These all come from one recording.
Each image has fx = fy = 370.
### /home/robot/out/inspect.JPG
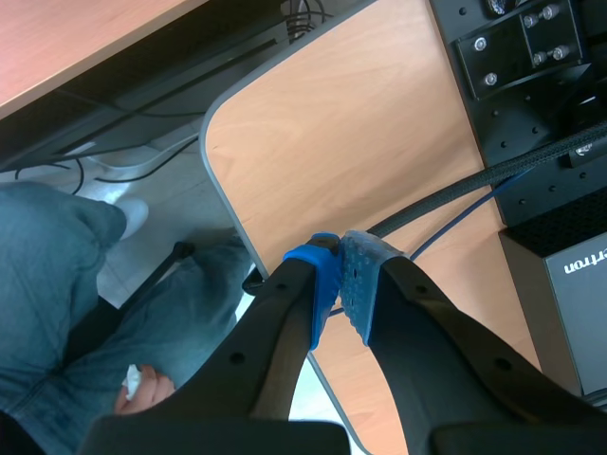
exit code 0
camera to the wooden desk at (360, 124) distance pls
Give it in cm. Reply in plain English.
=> It's about 33.6 centimetres away.
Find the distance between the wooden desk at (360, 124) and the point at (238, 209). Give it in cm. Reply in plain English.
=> About 13.9 centimetres apart.
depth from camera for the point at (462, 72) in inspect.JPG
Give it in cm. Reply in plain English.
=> Estimated at 31.7 centimetres.
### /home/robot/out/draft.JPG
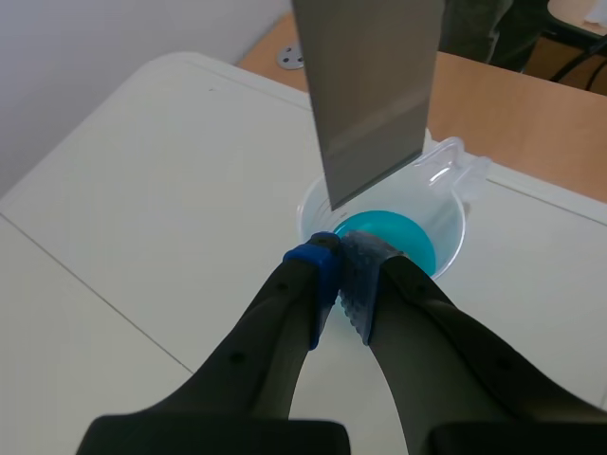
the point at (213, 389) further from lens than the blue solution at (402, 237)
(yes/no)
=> no
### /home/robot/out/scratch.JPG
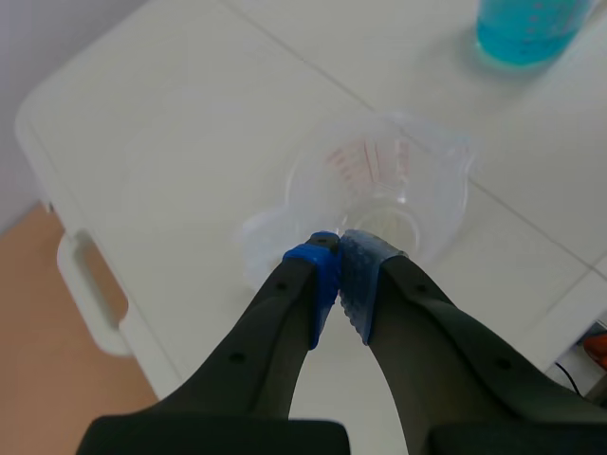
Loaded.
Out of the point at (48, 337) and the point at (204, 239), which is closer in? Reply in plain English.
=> It's the point at (204, 239).
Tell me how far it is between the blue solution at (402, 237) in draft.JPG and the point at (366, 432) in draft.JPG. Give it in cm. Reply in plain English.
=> My estimate is 13.3 centimetres.
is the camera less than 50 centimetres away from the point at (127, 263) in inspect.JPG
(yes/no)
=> no
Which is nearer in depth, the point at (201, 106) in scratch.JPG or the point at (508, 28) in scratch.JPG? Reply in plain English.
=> The point at (508, 28) in scratch.JPG is closer to the camera.
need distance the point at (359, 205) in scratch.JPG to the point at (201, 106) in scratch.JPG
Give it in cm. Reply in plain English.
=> About 19.5 centimetres.
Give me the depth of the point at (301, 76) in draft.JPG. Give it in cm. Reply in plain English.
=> Approximately 72.7 centimetres.
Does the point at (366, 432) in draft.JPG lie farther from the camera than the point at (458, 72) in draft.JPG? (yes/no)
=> no
